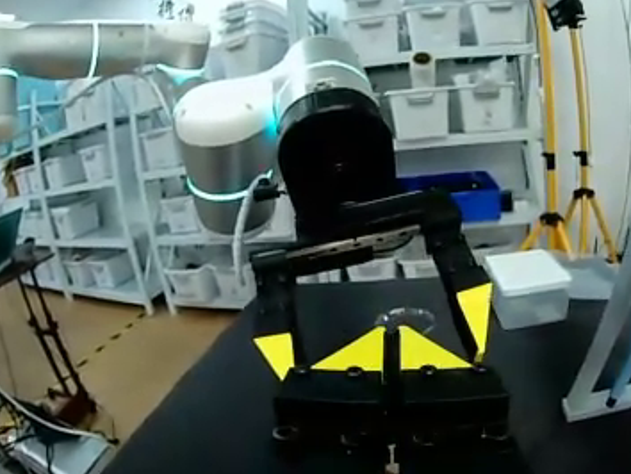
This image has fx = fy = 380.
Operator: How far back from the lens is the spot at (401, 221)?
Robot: Estimated at 22.3 cm.
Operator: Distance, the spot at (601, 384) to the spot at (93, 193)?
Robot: Close to 369.3 cm.
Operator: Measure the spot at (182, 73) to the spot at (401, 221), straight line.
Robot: Around 48.8 cm, point to point.
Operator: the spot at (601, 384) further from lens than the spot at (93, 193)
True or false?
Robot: false
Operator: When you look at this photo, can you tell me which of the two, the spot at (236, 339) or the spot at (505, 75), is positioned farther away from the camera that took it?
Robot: The spot at (505, 75) sits farther back.
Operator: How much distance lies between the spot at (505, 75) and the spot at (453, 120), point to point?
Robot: 35.5 cm
